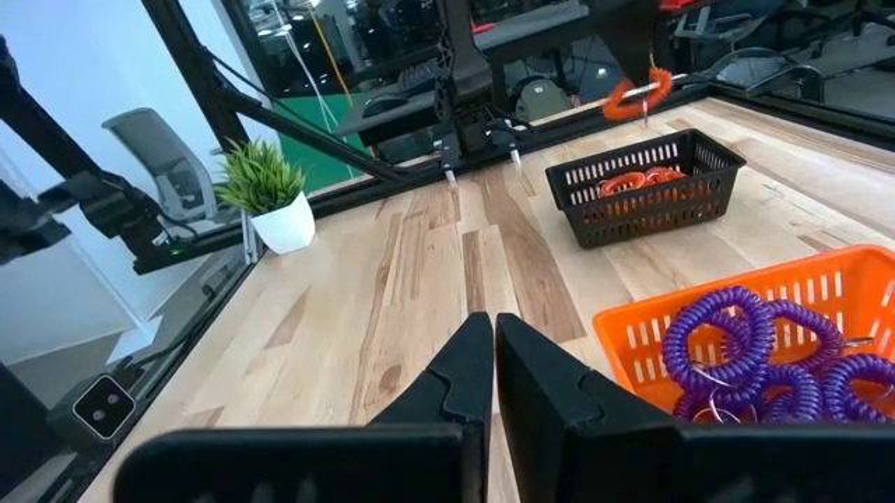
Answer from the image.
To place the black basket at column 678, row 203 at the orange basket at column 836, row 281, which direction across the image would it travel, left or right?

right

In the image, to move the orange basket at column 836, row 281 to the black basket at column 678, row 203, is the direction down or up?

up

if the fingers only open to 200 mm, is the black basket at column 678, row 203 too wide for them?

no

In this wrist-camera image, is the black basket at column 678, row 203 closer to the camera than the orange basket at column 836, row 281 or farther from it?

farther

